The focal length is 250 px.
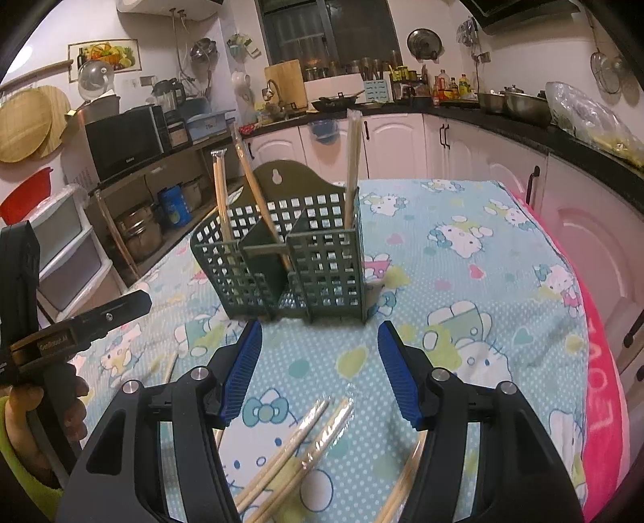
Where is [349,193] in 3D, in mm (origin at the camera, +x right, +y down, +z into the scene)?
(29, -71, 238)

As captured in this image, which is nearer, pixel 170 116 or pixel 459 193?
pixel 459 193

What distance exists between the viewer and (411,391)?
7.3 cm

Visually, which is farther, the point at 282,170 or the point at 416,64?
the point at 416,64

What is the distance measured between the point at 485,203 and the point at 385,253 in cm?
28.9

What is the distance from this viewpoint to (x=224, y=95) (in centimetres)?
157.1

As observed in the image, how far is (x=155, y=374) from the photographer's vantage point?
23.5cm

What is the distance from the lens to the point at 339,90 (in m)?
1.710

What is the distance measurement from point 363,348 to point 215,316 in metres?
0.198

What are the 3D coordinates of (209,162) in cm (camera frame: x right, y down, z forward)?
(-87.2, -80.5, 168.6)

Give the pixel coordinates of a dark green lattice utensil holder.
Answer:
(290, 257)

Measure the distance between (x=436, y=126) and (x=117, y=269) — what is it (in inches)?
67.41

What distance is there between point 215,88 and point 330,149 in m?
1.157

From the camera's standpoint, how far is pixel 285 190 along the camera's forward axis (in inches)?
10.58

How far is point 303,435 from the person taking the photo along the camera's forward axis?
6.59 inches

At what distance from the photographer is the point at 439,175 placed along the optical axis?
4.085ft

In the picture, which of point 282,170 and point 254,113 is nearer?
point 282,170

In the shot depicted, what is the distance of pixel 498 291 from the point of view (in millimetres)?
241
